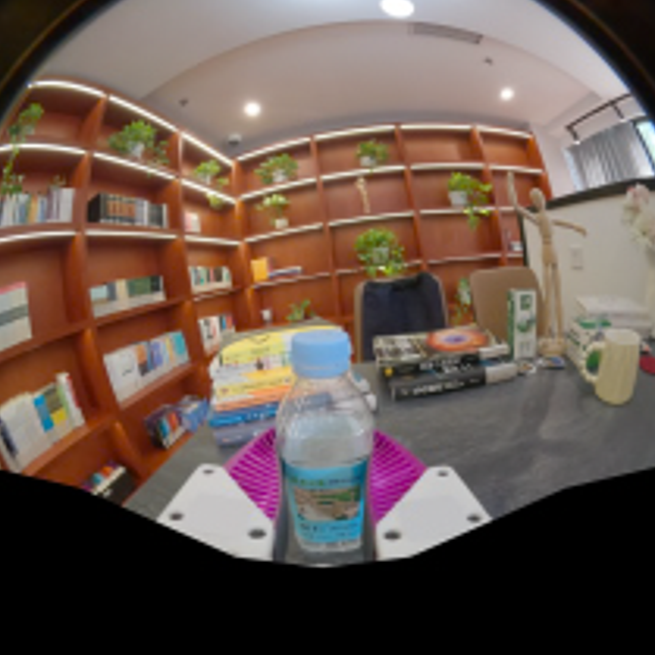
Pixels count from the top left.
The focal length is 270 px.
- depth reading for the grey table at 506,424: 0.26 metres.
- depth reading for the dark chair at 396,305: 1.03 metres.
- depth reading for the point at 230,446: 0.33 metres.
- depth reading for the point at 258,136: 2.15 metres.
